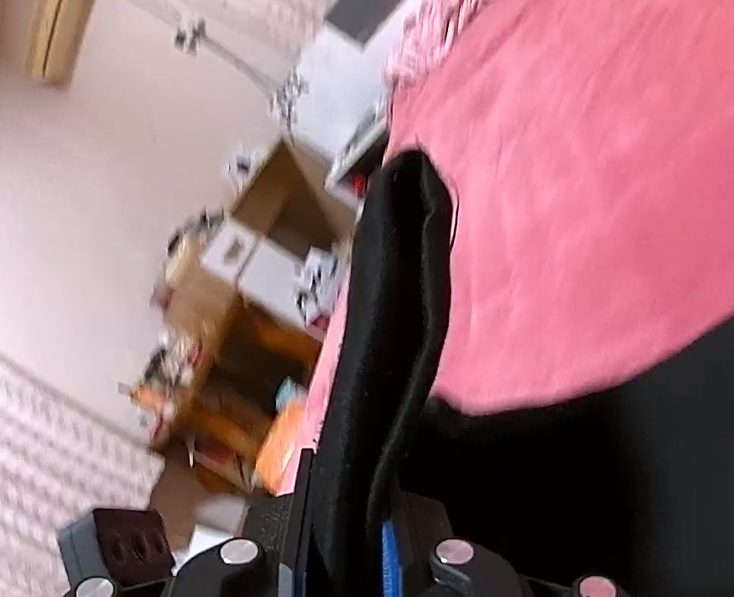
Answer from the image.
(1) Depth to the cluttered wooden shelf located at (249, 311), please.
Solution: 168.6 cm
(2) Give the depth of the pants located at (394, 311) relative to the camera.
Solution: 9.7 cm
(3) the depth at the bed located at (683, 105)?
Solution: 30.4 cm
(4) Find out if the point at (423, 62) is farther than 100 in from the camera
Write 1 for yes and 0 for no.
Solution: 0
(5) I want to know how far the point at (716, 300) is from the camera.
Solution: 21.2 cm
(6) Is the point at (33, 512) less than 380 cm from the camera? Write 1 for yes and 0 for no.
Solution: 1
